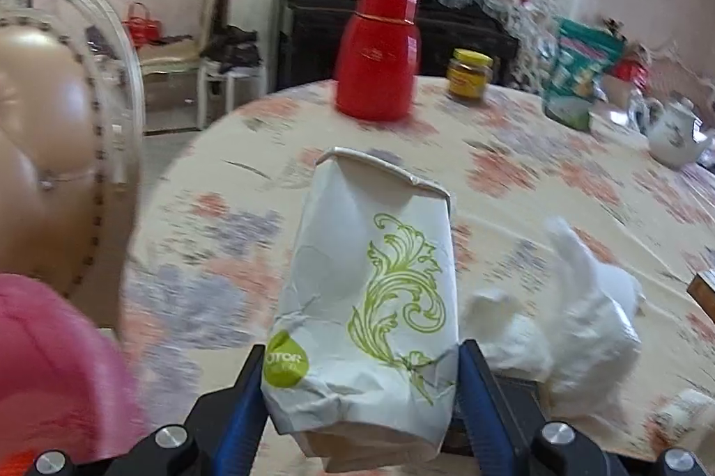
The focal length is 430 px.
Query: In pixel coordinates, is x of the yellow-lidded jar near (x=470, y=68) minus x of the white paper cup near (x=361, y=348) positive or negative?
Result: positive
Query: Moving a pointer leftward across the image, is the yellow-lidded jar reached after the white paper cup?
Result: no
